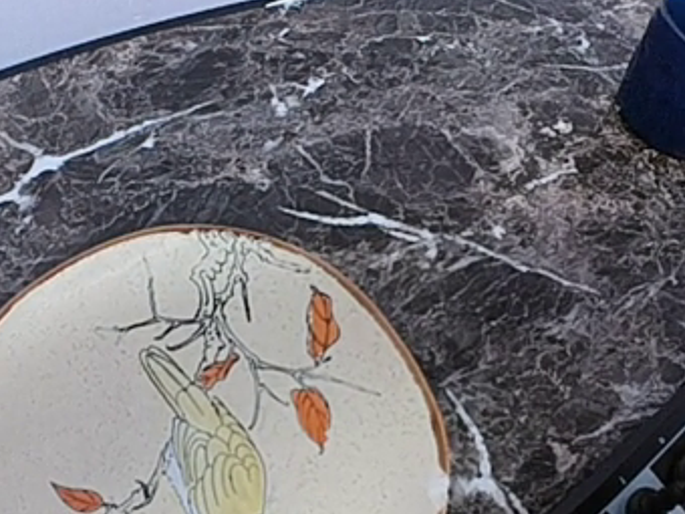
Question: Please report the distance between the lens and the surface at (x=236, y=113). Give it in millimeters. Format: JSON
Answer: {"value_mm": 389}

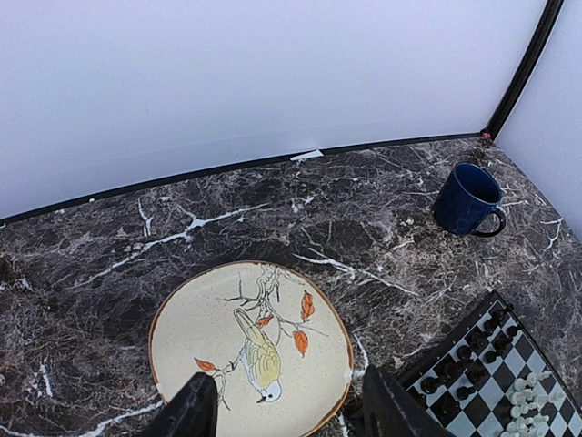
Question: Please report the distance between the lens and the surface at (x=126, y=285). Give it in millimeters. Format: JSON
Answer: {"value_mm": 332}

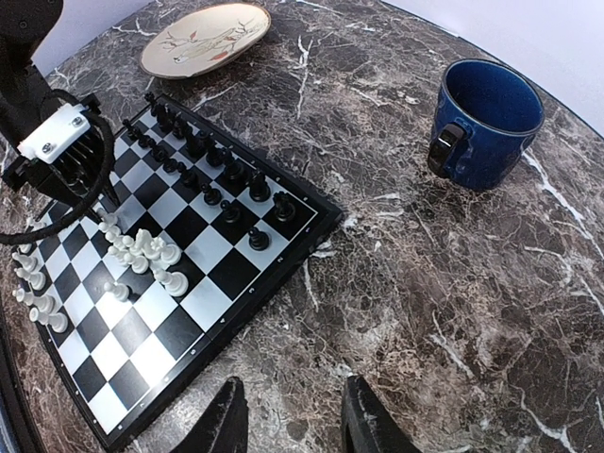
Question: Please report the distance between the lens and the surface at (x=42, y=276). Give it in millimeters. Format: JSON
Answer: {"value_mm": 265}

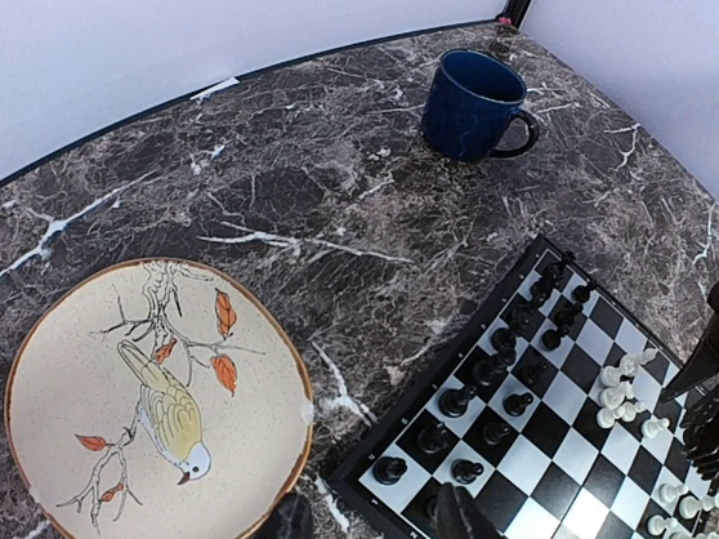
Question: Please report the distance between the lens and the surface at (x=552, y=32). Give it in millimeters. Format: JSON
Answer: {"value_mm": 691}

